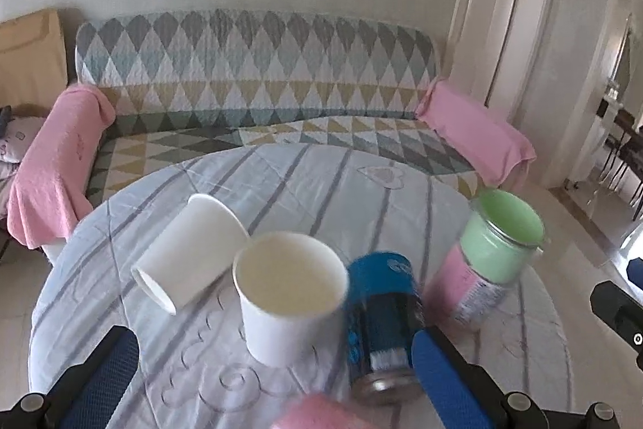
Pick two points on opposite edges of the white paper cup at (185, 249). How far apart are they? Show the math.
True span ≈ 5.9 cm
Edges: (163, 231), (218, 277)
Span in the image = √((218 - 163)² + (277 - 231)²) = 72 px
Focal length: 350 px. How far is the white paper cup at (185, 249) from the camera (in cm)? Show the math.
Distance = focal length · true span / span in the image = 350 · 5.9 / 72 = 28.7 cm
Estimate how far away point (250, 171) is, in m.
0.440
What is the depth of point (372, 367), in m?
0.210
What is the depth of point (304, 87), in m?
1.305
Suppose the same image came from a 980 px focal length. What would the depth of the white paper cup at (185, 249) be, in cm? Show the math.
Distance = focal length · true span / span in the image = 980 · 5.9 / 72 = 80.3 cm
